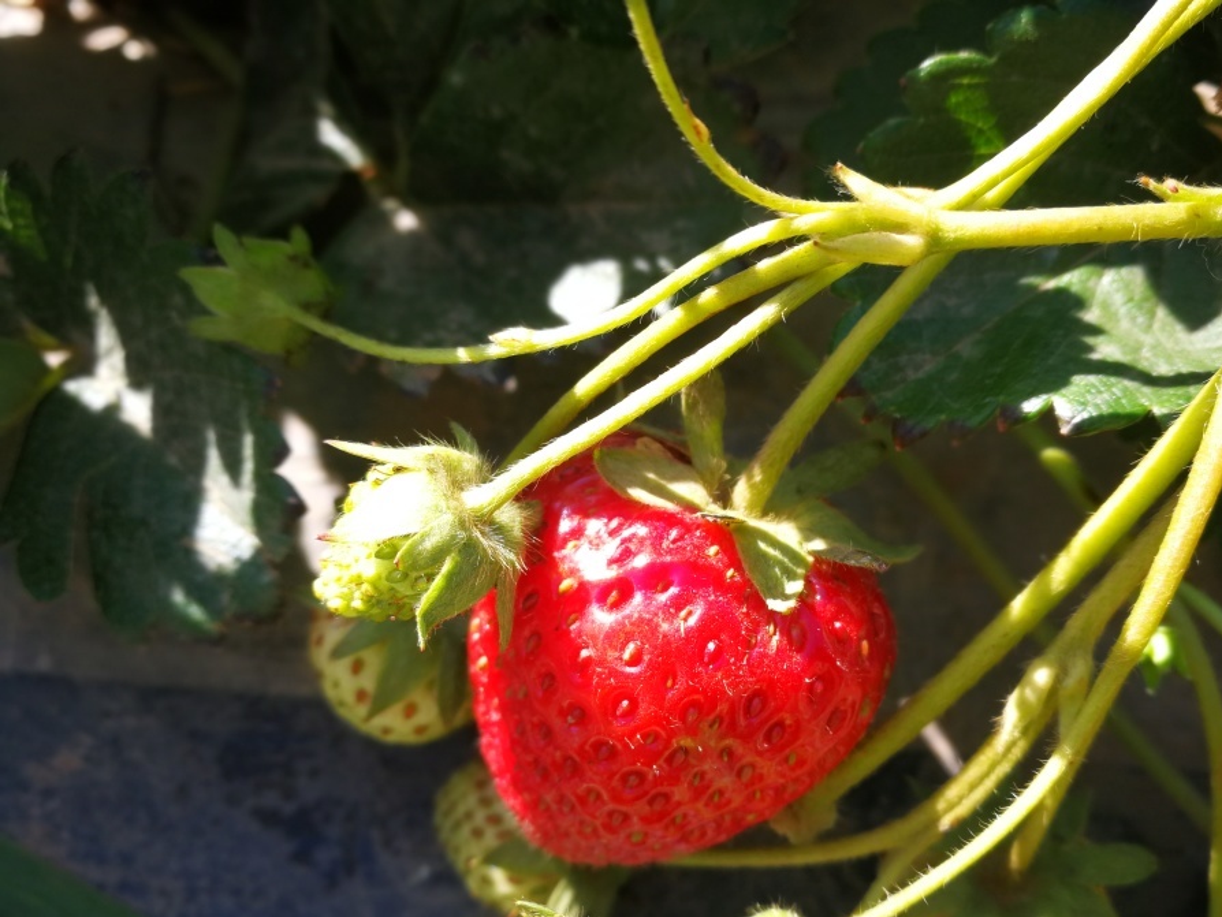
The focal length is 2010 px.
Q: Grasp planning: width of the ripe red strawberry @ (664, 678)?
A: 0.035m.
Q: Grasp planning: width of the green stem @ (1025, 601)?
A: 0.003m.
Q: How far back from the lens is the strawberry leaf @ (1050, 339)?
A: 0.180m.
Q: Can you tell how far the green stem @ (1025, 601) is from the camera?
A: 0.172m.
